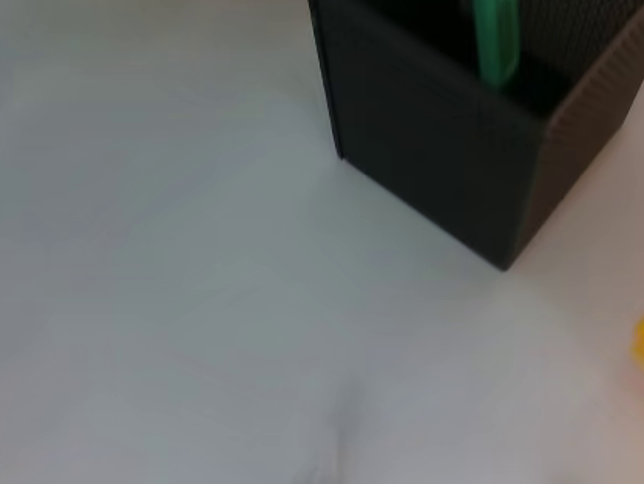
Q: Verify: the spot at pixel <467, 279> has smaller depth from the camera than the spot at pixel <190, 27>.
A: Yes
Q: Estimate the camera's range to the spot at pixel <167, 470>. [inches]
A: 11.3 in
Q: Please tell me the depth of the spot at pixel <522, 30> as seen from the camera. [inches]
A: 12.2 in
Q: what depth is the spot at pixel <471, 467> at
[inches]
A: 10.9 in
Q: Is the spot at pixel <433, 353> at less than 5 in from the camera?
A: No
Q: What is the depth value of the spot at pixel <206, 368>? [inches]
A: 11.7 in
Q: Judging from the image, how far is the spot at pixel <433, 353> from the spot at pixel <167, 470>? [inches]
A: 3.4 in
